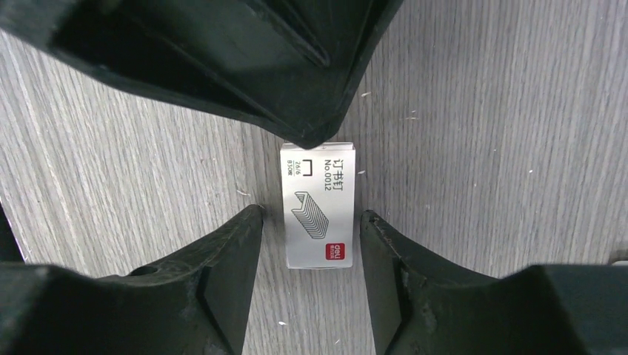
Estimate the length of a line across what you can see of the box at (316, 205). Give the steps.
Physical size ~ 2.9 cm
Opposite edges: (284, 206), (353, 205)
Size in the image = sqrt((353 - 284)**2 + (206 - 205)**2) = 69 px
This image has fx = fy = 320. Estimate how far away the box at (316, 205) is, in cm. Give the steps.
Distance = focal length * physical size / size in the image = 320 * 2.9 / 69 = 13.4 cm
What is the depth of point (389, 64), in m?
0.13
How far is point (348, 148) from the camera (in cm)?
12.8
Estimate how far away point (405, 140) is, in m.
0.14
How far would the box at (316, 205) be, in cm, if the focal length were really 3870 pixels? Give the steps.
Distance = focal length * physical size / size in the image = 3870 * 2.9 / 69 = 162.7 cm
